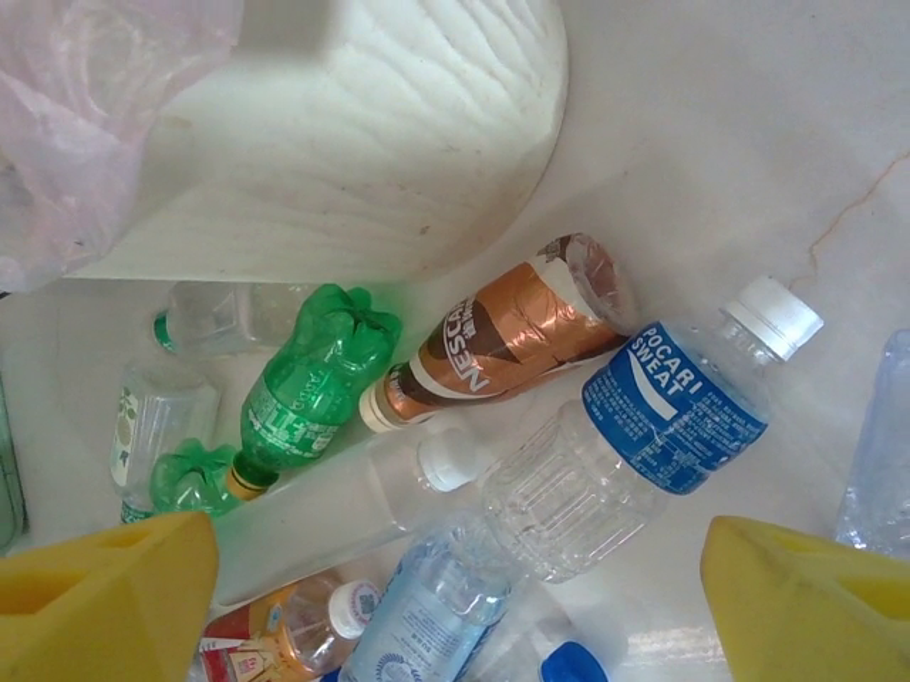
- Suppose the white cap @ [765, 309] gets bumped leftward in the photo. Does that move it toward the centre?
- yes
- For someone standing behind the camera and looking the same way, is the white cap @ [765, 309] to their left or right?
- right
